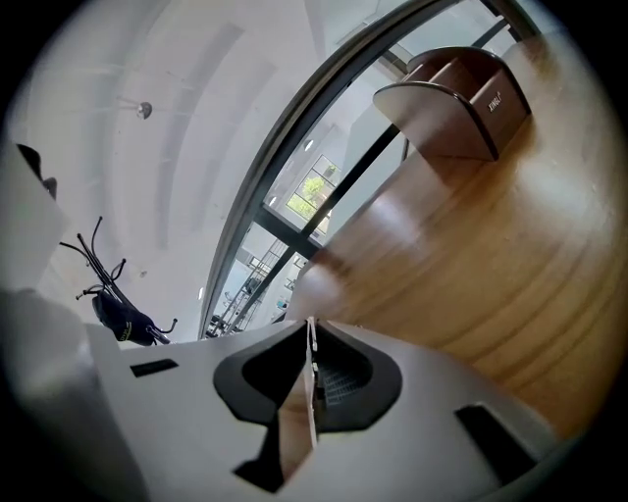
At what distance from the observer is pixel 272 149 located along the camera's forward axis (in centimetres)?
34.6

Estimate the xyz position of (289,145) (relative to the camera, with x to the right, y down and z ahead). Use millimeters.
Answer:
(-66, -271, 344)

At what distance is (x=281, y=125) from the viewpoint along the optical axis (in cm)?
31.5

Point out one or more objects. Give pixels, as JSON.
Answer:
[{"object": "sheet", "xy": [297, 417]}]

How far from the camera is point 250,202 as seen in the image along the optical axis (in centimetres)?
43.0

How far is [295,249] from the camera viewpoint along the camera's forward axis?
49.8 centimetres

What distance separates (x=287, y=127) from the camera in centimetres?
31.5

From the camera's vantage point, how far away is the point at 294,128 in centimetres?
32.0

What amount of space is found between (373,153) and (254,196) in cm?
36.6

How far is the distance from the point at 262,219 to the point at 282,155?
0.668 feet

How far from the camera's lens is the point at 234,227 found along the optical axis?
0.478 meters

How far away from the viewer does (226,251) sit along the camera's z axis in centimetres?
54.0

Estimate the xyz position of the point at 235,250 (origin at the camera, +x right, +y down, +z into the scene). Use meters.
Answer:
(-0.313, 0.011, 0.541)
